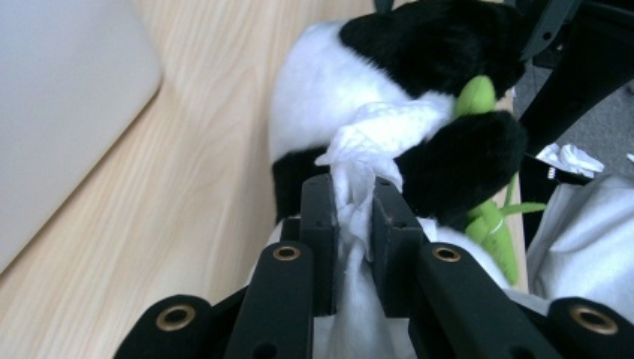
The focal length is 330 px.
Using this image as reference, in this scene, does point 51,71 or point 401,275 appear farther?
point 51,71

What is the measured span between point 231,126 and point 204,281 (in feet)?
0.396

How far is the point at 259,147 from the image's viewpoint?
0.258m

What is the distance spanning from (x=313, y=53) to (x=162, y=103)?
0.560 feet

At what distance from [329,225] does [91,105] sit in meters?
0.204

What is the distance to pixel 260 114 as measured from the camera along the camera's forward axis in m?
0.269

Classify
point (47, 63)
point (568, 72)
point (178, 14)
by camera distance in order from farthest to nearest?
1. point (568, 72)
2. point (178, 14)
3. point (47, 63)

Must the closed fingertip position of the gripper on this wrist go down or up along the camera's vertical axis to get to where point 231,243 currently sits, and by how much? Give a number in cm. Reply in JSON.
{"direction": "down", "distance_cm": 3.7}

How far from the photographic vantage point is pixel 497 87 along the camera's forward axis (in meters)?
0.140

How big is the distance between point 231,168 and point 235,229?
0.048m

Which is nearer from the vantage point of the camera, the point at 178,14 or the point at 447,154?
the point at 447,154

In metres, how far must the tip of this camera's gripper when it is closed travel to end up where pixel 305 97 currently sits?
0.053

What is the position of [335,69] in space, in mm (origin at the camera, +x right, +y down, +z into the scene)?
(8, -48, 141)

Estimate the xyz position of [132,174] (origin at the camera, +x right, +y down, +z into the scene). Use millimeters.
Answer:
(-139, -4, 242)

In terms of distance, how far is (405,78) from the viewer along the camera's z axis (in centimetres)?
13.7

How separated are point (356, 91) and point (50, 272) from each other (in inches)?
9.10

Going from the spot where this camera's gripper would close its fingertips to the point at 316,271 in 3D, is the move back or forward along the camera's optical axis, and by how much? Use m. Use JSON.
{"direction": "back", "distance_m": 0.036}

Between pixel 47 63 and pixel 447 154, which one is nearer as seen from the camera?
pixel 447 154

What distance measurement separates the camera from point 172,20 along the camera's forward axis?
29.9 cm

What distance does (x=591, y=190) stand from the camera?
0.340m

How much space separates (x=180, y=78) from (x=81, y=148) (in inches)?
3.89

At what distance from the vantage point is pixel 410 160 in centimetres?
11.3

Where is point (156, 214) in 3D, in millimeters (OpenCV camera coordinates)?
(-116, 25, 233)

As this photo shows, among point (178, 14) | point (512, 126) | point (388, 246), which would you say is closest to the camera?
point (388, 246)

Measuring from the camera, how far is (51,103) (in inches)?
7.03

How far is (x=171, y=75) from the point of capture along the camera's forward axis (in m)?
0.276

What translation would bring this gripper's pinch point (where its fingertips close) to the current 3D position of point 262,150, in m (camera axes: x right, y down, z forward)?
(-0.053, -0.031, 0.144)
